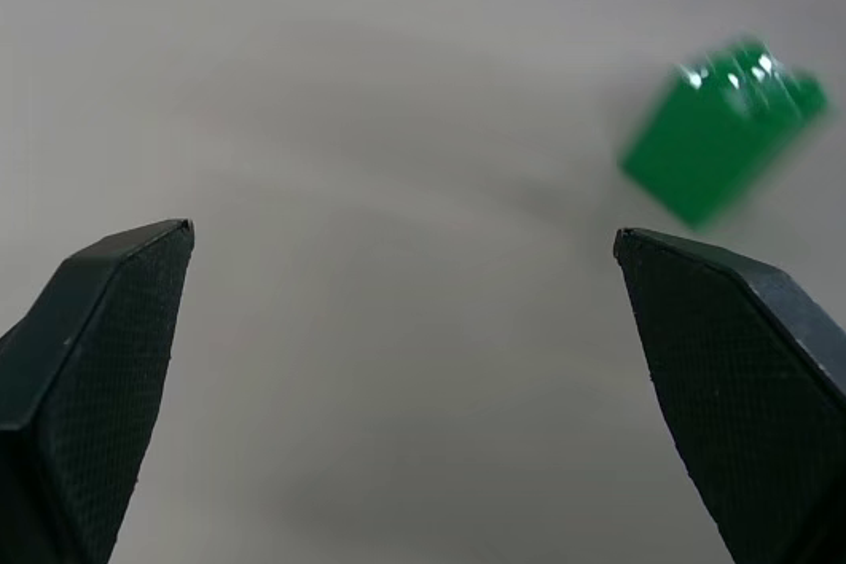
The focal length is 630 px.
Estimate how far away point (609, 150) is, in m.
0.195
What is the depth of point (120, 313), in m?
0.071
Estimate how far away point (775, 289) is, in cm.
7.1
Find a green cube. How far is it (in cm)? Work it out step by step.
Position in the image: (720, 133)
Edge pixels: (650, 193), (778, 62)
Span in the image = sqrt((778 - 650)^2 + (193 - 62)^2) = 183 px
True span ≈ 5.0 cm
Distance = focal length * true span / span in the image = 630 * 5.0 / 183 = 17.2 cm
